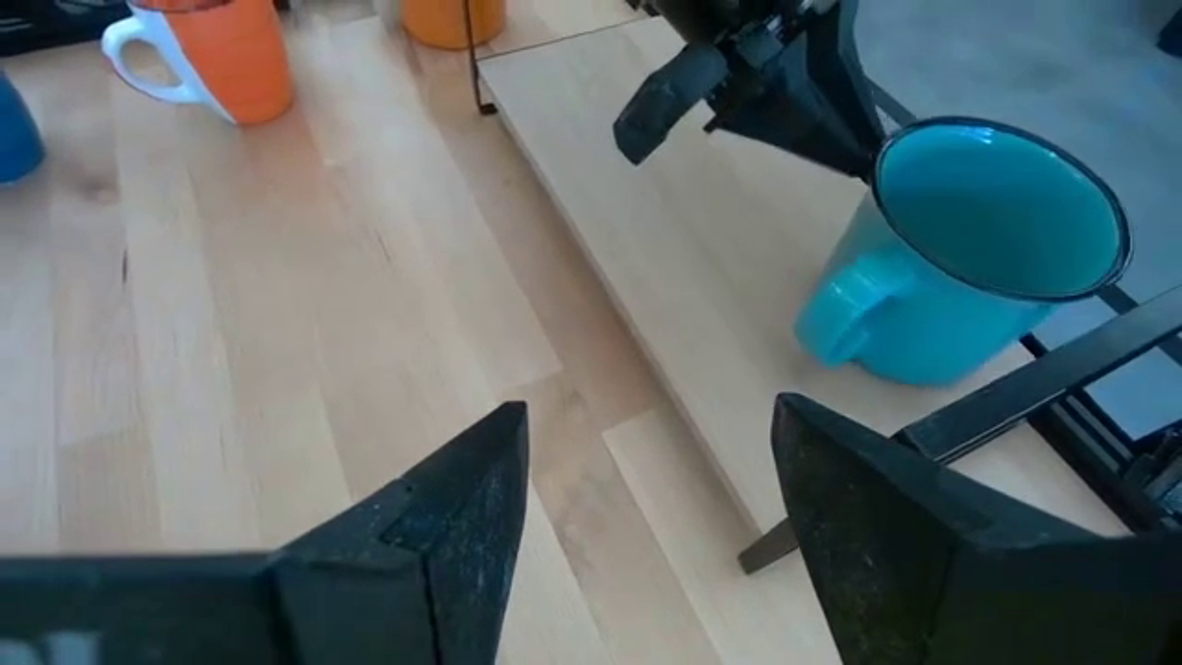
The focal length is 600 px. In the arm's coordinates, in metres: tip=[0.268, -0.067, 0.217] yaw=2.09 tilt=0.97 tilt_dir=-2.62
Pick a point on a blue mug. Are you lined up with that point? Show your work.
Blue mug: at (987, 239)
Spot straight below the gripper: (611, 635)
Error right in the picture ≈ 0.199 m
Error up in the picture ≈ 0.174 m
Picture right, in the arm's axes = (cos(yaw), sin(yaw)) = (cos(2.09), sin(2.09)) = (-0.496, 0.868)
Picture up, in the arm's axes = (-sin(yaw), cos(yaw)) = (-0.868, -0.496)
Move = error right × picture right + error up × picture up = 0.199 × (-0.496, 0.868) + 0.174 × (-0.868, -0.496) = (-0.250, 0.086) m
Target = tip + move = (0.268, -0.067) + (-0.250, 0.086) = (0.018, 0.019) m
Length of the move = √((-0.250)² + 0.086²) = 0.264 m
Lined up (within 0.02 m)? 0.264 ≥ 0.02, so no
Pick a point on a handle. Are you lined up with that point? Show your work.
Handle: at (872, 279)
Spot straight below the gripper: (611, 635)
Error right in the picture ≈ 0.117 m
Error up in the picture ≈ 0.129 m
Picture right, in the arm's axes = (cos(yaw), sin(yaw)) = (cos(2.09), sin(2.09)) = (-0.496, 0.868)
Picture up, in the arm's axes = (-sin(yaw), cos(yaw)) = (-0.868, -0.496)
Move = error right × picture right + error up × picture up = 0.117 × (-0.496, 0.868) + 0.129 × (-0.868, -0.496) = (-0.170, 0.038) m
Target = tip + move = (0.268, -0.067) + (-0.170, 0.038) = (0.098, -0.029) m
Length of the move = √((-0.170)² + 0.038²) = 0.174 m
Lined up (within 0.02 m)? 0.174 ≥ 0.02, so no
